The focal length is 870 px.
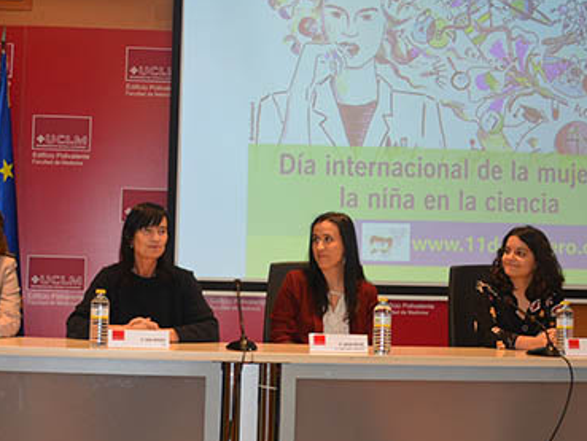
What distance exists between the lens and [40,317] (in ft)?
14.6

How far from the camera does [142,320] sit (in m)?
3.08

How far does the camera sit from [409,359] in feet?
9.27

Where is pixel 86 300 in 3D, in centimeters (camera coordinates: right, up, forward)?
(-83, -32, 342)

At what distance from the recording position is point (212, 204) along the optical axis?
4.48 meters

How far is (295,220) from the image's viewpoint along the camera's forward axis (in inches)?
178

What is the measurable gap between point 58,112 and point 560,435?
9.53 ft

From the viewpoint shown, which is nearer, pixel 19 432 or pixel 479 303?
pixel 19 432

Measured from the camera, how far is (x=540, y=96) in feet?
15.6

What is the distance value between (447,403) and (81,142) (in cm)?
247

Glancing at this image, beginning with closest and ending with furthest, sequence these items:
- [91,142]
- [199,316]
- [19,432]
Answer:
[19,432]
[199,316]
[91,142]

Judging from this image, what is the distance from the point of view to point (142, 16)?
4575 mm

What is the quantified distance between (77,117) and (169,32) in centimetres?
66

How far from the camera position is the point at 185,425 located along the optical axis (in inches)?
108

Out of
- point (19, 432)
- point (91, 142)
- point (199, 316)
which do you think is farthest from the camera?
point (91, 142)

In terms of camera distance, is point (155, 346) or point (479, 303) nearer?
point (155, 346)

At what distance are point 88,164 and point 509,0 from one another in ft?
7.85

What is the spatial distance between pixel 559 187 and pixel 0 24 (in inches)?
121

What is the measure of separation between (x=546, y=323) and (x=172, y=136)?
2.06 m

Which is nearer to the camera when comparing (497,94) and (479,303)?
(479,303)

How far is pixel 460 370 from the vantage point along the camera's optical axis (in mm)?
2920

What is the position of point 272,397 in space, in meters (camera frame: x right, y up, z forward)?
(-0.07, -0.56, 2.75)

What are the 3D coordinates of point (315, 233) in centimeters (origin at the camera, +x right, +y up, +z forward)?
(9, -5, 352)
